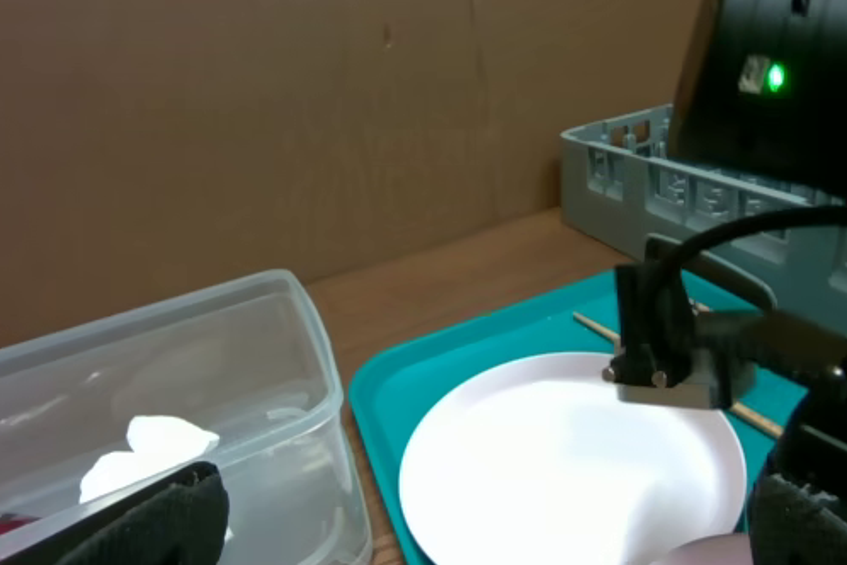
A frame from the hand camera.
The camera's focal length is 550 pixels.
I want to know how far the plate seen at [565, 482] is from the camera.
That's 310 mm.
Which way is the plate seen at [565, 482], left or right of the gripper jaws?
Pretty sure it's right.
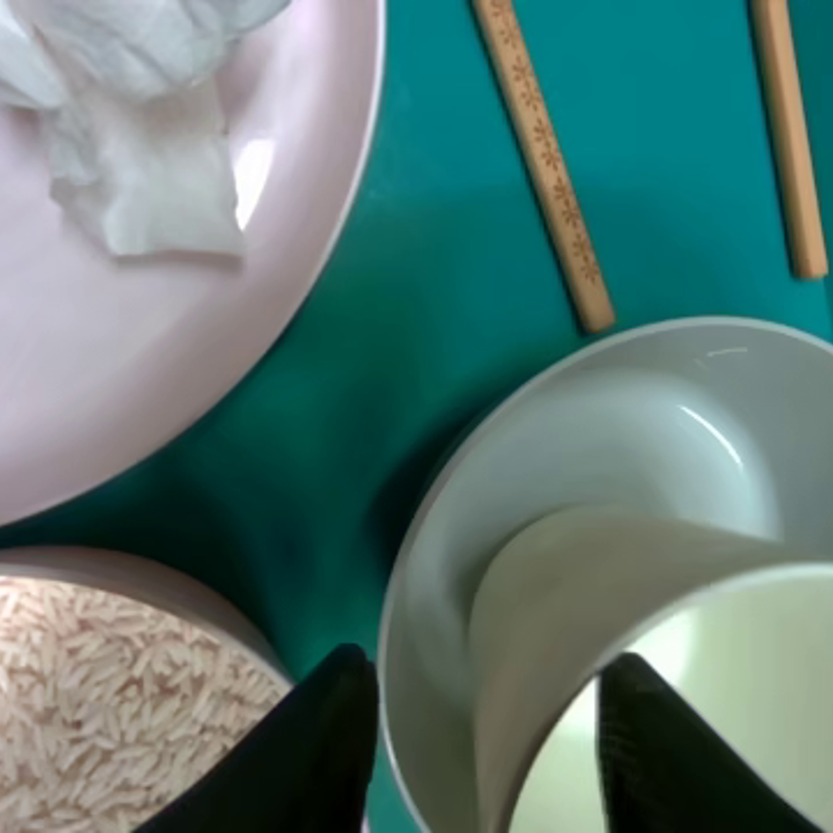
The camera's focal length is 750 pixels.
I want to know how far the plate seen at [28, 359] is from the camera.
That's 142 mm.
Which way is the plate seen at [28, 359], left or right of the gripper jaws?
Pretty sure it's left.
